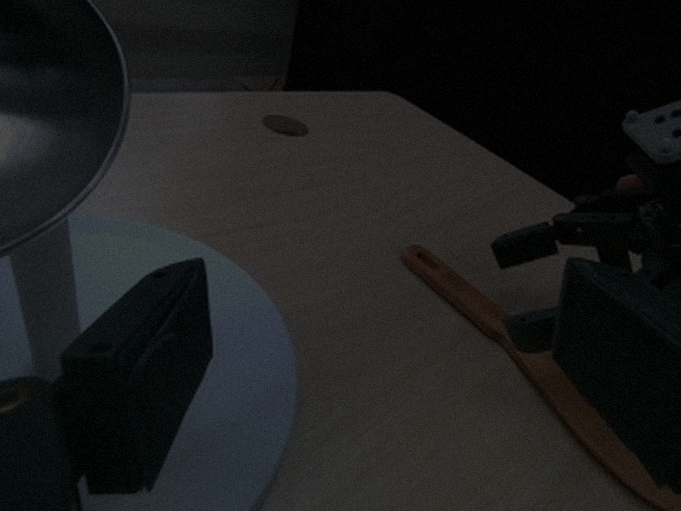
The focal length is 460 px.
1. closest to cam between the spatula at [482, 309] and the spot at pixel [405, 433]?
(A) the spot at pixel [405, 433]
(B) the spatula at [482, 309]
A
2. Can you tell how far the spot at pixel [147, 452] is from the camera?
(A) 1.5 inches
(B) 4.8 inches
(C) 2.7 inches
C
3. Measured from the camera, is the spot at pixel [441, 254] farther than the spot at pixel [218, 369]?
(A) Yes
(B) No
A
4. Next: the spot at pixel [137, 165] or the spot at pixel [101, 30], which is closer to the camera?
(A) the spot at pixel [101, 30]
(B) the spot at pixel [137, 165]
A
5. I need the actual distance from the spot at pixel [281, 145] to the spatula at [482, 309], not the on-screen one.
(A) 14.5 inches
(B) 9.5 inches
B
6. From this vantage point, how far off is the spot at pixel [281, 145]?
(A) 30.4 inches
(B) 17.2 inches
B
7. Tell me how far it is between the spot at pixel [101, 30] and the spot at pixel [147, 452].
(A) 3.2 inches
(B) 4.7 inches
A
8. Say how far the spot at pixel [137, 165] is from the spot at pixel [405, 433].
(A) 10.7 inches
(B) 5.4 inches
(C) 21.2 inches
A
